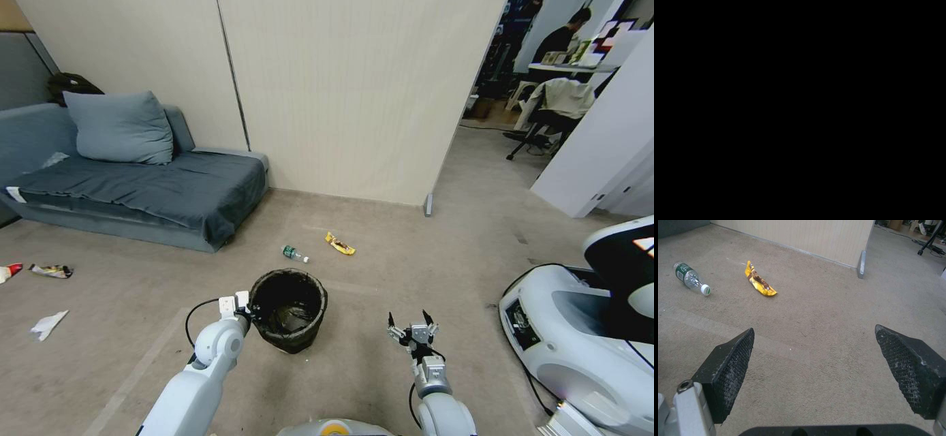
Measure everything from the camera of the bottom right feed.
Q1. How do the wrapper located at [760, 281] and the surface at [893, 274] compare, which is closer to the camera?
A1. The wrapper located at [760, 281]

Q2. Estimate depth: the surface at [691, 288].
A2. Approximately 61.2 cm

Q3. camera to the surface at [820, 299] distance pls
A3. Approximately 77.1 cm

Q4. How do the surface at [751, 283] and the surface at [937, 303] compare, which is closer to the camera?
A4. The surface at [751, 283]

Q5. Give the depth of the surface at [839, 231] relative to the camera.
A5. Approximately 105.3 cm

